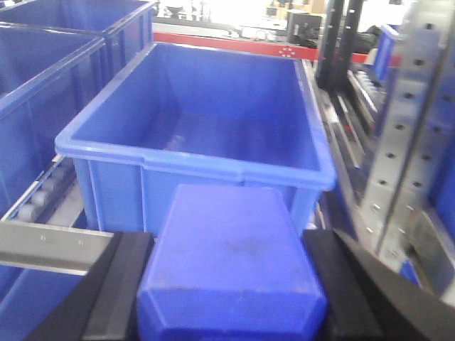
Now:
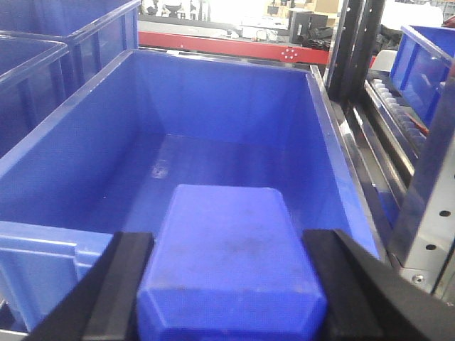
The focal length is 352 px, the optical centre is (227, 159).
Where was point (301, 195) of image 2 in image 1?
[290, 152]
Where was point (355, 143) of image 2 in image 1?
[339, 124]
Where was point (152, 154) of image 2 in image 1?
[171, 127]
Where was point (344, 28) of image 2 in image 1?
[330, 26]
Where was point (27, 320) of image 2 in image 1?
[97, 224]
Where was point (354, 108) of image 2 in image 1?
[339, 95]
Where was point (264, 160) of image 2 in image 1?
[262, 132]
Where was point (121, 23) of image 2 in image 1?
[139, 22]
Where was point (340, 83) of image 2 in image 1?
[328, 74]
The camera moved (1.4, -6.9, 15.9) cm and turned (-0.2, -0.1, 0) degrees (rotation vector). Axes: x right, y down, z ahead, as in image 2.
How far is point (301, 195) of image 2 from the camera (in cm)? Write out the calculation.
In image 1: (290, 152)
Lens distortion: small
Corrected for the turn = (290, 152) rotated by (0.2, 0.1, 0) degrees = (291, 151)
Shift in y = 151 − 195 = -44 px
Pixels from centre = 151 − 159 = -8 px
Depth = (focal length × move down − pixels from centre × move ahead) / shift = (352 × (-6.9) − (-8) × 15.9) / (-44) = (-2428.8 − (-127.2)) / (-44) = -2301.6 / (-44) = 52.3 cm
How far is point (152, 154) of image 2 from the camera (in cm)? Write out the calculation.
In image 1: (171, 127)
Lens distortion: small
Corrected for the turn = (171, 127) rotated by (0.2, 0.1, 0) degrees = (172, 126)
Shift in y = 126 − 154 = -28 px
Pixels from centre = 126 − 159 = -33 px
Depth = (focal length × move down − pixels from centre × move ahead) / shift = (352 × (-6.9) − (-33) × 15.9) / (-28) = (-2428.8 − (-524.7)) / (-28) = -1904.1 / (-28) = 68.0 cm
